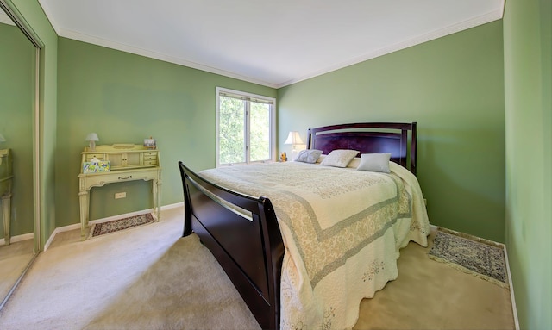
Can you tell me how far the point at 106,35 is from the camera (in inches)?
111

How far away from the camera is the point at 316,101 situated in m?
4.29

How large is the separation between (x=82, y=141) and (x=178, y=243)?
2071 millimetres

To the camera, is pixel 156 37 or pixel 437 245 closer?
pixel 437 245

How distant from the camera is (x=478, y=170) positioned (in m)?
2.48

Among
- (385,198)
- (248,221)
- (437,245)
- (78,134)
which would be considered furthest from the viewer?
(78,134)

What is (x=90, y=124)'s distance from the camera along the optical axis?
2.90m

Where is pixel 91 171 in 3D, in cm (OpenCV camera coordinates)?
(-238, 8, 260)

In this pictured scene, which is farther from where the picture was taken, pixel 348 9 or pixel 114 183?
pixel 114 183

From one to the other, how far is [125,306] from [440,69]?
4243 millimetres

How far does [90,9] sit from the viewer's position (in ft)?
7.46

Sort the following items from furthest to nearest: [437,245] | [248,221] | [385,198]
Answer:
[437,245], [385,198], [248,221]

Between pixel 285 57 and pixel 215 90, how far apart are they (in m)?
1.56

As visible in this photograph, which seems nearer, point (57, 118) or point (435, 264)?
point (435, 264)

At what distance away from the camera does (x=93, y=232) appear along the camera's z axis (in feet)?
8.87

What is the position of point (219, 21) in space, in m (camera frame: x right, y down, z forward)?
(-0.69, -1.76, 2.47)

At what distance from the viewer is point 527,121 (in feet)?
3.90

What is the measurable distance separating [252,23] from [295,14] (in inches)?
21.8

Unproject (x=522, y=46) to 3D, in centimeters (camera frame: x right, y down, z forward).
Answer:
(162, -78, 133)

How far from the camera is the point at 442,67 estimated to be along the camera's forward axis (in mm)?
2689

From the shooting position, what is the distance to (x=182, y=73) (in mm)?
3662

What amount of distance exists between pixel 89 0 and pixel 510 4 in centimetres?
408

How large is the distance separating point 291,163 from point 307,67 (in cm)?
205
